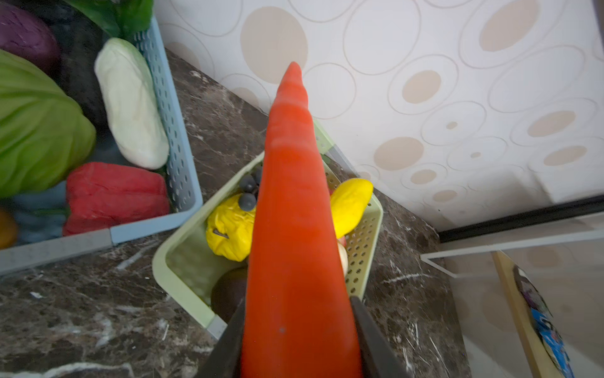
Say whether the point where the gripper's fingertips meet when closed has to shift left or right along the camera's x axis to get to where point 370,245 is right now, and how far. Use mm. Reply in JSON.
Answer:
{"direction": "right", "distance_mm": 111}

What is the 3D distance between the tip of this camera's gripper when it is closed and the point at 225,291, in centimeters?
14.3

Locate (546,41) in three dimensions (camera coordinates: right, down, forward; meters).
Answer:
(0.331, -0.185, 0.283)

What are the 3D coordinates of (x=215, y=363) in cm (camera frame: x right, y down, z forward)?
(-2.4, 4.7, 6.1)

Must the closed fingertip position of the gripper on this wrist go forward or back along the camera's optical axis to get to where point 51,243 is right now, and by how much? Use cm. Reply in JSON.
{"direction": "forward", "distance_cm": 3.4}

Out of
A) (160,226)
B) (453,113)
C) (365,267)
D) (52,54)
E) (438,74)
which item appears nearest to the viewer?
(160,226)

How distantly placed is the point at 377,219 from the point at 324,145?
0.151m

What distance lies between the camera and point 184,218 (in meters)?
0.176

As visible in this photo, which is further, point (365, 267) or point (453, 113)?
point (453, 113)

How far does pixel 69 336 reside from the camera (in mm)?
173

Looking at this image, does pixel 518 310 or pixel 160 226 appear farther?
pixel 518 310

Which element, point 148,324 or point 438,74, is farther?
point 438,74

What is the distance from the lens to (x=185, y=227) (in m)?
0.173

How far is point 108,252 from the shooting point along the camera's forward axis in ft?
0.670

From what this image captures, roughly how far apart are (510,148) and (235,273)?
565 millimetres

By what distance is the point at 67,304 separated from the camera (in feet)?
0.584

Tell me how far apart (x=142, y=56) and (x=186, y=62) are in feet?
0.405

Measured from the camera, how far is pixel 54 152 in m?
0.152

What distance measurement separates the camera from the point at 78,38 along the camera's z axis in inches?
8.19

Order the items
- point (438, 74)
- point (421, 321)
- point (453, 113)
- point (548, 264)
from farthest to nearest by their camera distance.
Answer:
point (548, 264) > point (421, 321) > point (453, 113) > point (438, 74)

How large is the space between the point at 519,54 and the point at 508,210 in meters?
0.474

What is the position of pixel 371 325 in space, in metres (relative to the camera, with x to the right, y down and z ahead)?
(0.025, 0.045, 0.075)

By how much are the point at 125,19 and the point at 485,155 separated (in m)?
0.639

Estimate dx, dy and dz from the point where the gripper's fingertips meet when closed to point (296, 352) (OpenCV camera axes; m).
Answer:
(0.000, -0.009, -0.036)

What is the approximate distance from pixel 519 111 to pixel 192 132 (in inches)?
21.35

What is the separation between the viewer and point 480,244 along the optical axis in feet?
2.173

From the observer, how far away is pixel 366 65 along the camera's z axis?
33.8 cm
